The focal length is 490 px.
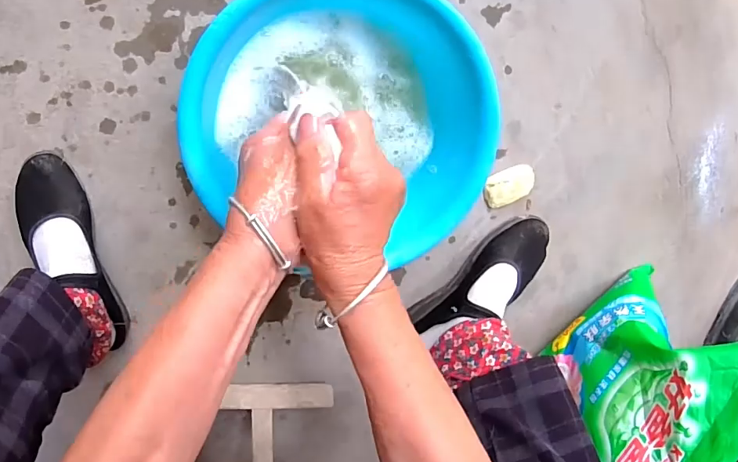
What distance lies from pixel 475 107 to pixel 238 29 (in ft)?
0.652

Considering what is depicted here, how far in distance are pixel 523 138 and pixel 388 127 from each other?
0.167m

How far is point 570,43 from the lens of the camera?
1.587 feet

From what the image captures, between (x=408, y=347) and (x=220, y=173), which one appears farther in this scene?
(x=220, y=173)

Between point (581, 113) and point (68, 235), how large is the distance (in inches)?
22.31

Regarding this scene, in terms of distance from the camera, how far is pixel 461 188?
0.422 m

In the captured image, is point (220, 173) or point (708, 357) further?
point (708, 357)

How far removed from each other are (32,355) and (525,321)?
0.568 metres

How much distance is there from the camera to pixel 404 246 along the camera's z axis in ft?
1.402

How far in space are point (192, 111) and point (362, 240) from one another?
0.163 metres

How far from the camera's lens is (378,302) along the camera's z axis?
0.304 meters

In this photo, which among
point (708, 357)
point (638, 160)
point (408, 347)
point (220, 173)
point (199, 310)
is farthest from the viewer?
point (638, 160)

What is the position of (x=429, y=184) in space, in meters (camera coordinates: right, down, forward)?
(0.056, -0.043, 0.445)

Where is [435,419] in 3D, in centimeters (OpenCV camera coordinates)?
(4.6, 11.9, 29.5)

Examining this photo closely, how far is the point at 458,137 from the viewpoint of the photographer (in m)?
0.425

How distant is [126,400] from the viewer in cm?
23.2

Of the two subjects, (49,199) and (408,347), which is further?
(49,199)

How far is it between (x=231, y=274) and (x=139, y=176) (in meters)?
0.232

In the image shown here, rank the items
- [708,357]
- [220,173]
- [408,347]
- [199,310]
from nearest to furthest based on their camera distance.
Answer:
1. [199,310]
2. [408,347]
3. [220,173]
4. [708,357]

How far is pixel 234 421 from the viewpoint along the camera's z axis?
1.908ft

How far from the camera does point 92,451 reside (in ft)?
0.700

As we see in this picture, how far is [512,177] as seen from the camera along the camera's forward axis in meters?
0.529

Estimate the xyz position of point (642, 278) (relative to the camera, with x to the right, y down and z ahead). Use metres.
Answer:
(0.393, 0.052, 0.607)
